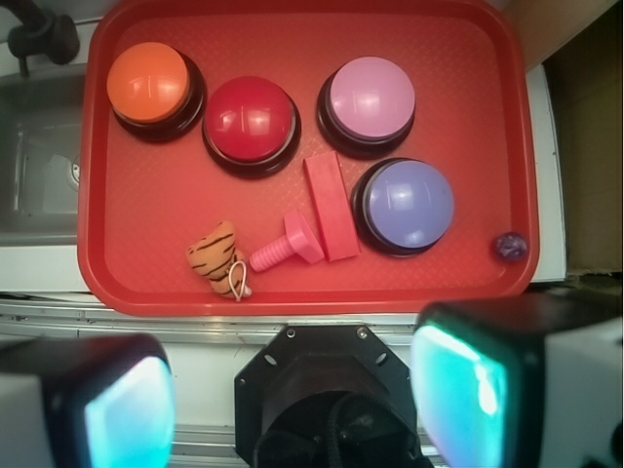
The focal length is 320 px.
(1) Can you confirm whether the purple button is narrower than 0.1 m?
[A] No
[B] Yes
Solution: B
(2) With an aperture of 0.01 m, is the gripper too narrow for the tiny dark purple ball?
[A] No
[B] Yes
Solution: B
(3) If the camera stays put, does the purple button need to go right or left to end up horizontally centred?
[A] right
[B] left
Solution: B
